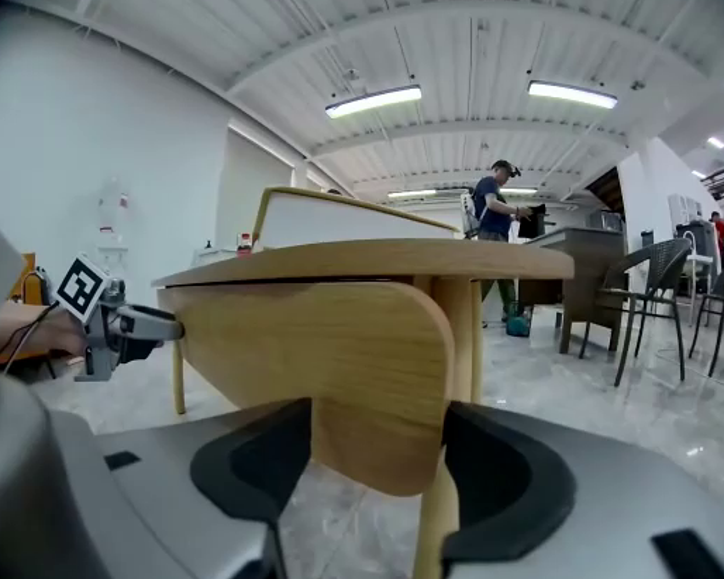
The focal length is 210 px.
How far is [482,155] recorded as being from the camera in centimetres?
356.7

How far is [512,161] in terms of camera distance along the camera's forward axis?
3.524m

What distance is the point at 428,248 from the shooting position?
0.085m

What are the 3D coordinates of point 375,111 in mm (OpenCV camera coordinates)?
(151, -2585, 2619)

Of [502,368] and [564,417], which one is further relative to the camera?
[502,368]

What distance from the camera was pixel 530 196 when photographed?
4.437 m

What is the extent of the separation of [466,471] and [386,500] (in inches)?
17.16

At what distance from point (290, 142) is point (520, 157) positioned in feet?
14.306

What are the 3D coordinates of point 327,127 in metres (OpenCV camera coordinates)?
(-0.600, -2.662, 3.062)

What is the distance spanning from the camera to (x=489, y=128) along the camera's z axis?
249.2cm

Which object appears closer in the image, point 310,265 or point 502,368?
point 310,265

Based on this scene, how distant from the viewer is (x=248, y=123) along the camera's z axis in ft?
8.144

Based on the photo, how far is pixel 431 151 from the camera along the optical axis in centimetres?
366.3

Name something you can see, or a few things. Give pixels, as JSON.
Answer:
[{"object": "slim wooden table leg", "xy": [438, 510]}]

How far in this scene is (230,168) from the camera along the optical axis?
7.916 feet

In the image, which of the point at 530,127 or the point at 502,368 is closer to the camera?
the point at 502,368

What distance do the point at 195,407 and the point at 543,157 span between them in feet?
19.056

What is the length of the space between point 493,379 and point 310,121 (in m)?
3.969
